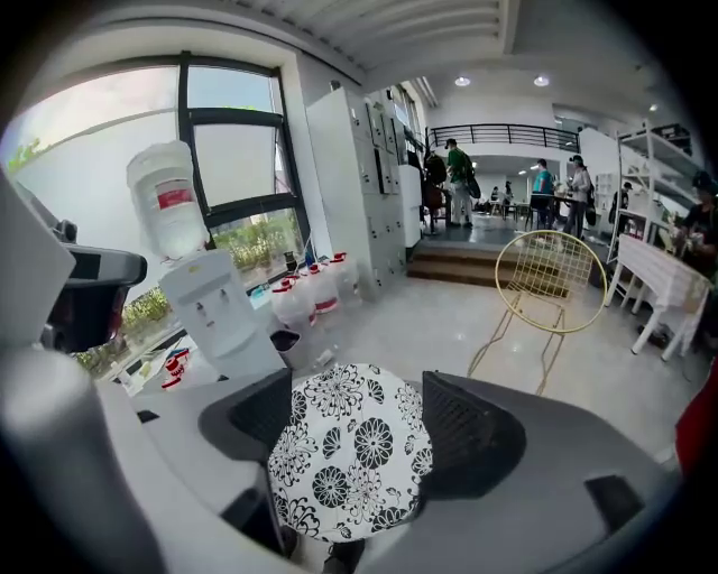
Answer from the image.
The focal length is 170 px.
The distance from the camera to the spot at (373, 274) comes out to 4.9 ft.
Measured from the camera, the spot at (489, 346) is 3.0 ft away.
The spot at (472, 271) and the spot at (329, 182) differ in depth, and the closer of them is the spot at (329, 182).
From where the picture was taken, the spot at (321, 179) is about 4.3 ft away.
